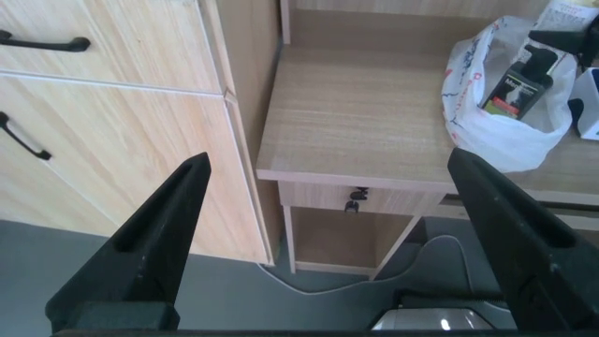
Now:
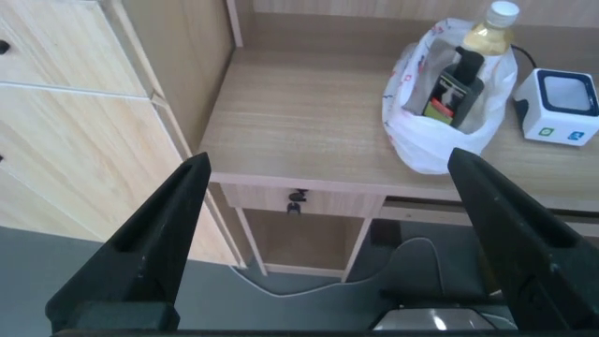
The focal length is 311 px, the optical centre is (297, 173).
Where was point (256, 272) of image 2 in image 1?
[285, 270]
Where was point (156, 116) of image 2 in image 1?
[226, 114]
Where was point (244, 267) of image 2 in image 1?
[272, 265]
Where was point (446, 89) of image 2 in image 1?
[513, 87]
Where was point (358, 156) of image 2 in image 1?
[421, 155]
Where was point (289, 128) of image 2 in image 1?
[349, 126]
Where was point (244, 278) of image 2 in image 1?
[272, 276]
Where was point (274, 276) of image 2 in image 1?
[303, 274]
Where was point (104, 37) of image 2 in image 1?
[192, 34]
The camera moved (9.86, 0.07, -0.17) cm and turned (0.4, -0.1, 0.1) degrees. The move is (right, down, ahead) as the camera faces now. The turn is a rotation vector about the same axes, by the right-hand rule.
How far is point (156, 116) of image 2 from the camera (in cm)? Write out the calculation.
Match in image 1: (226, 114)
Lens distortion: small
Corrected for the turn = (226, 114) rotated by (-0.4, 0.1, -0.1) degrees = (227, 116)
Parallax in x = 227 - 156 = 71 px
Pixels from centre = 227 - 297 = -70 px
Depth = (focal length × move right - pixels from centre × move ahead) / parallax = (311 × 9.86 - (-70) × (-0.17)) / 71 = (3066.46 - 11.9) / 71 = 3054.56 / 71 = 43.0 cm
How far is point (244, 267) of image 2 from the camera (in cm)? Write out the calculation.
Match in image 1: (272, 265)
Lens distortion: small
Corrected for the turn = (272, 265) rotated by (-0.4, 0.1, -0.1) degrees = (273, 267)
Parallax in x = 273 - 244 = 29 px
Pixels from centre = 273 - 297 = -24 px
Depth = (focal length × move right - pixels from centre × move ahead) / parallax = (311 × 9.86 - (-24) × (-0.17)) / 29 = (3066.46 - 4.08) / 29 = 3062.38 / 29 = 105.6 cm
